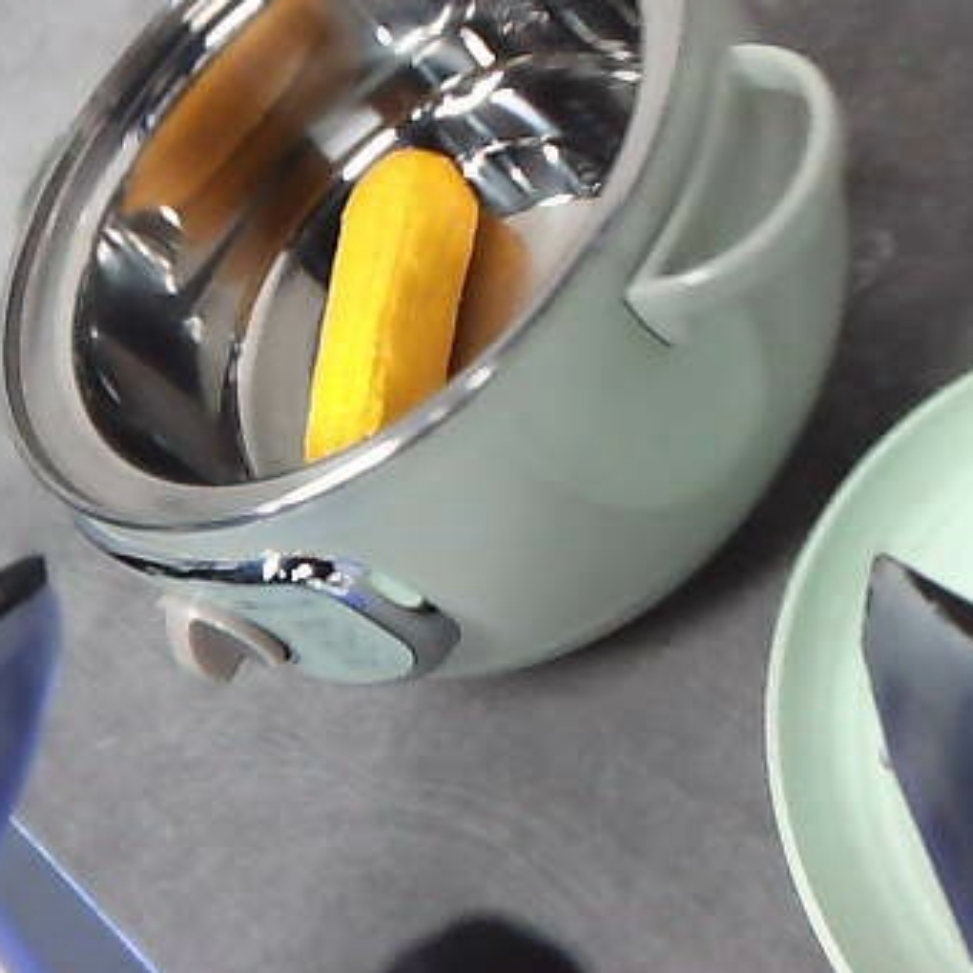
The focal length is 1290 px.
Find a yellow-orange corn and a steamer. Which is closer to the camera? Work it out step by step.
Yellow-orange corn: pixel (390, 304), depth ≈ 39.1 cm
Steamer: pixel (499, 433), depth ≈ 29.7 cm
Compare the depths: 29.7 < 39.1
Answer: steamer
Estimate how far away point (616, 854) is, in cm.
35.9
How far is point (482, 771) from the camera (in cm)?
39.5
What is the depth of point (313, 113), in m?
0.447
